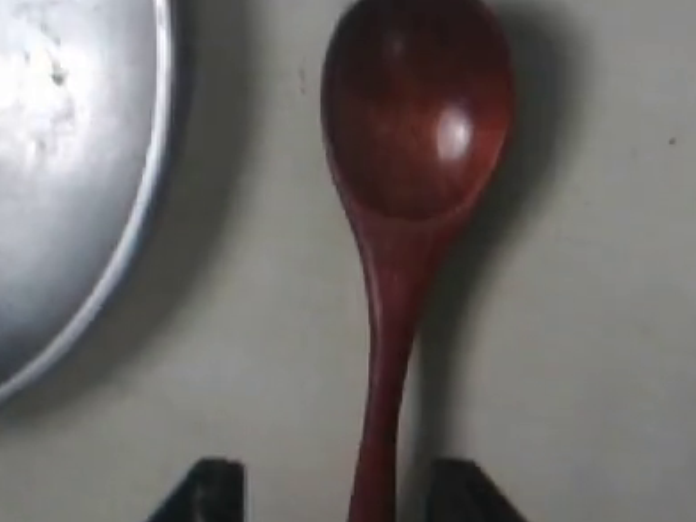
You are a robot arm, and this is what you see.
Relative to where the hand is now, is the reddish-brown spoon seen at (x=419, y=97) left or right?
right

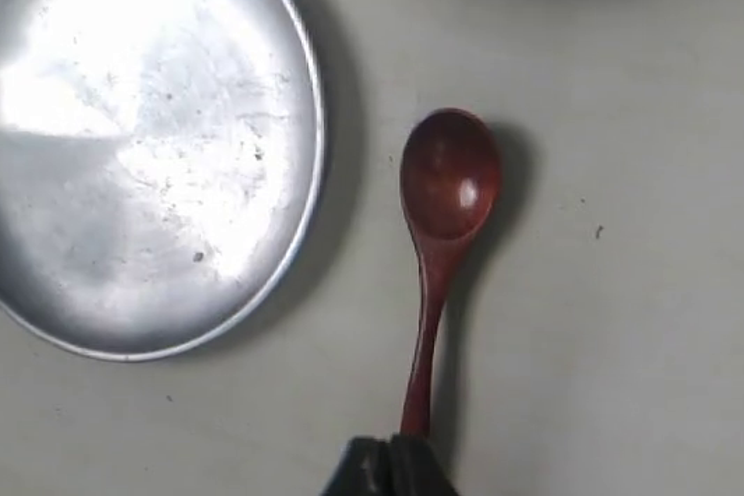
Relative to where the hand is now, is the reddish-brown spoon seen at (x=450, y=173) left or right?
right

